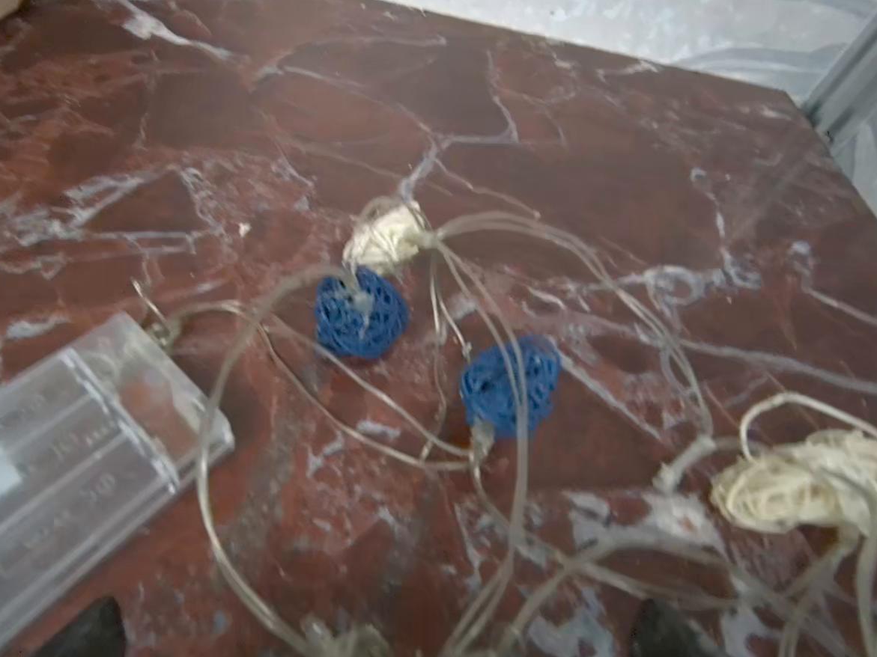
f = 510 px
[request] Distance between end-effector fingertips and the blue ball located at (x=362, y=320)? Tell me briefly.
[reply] Close to 91 mm.
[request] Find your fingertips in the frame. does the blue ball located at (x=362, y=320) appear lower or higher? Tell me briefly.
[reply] The blue ball located at (x=362, y=320) is higher in the frame.
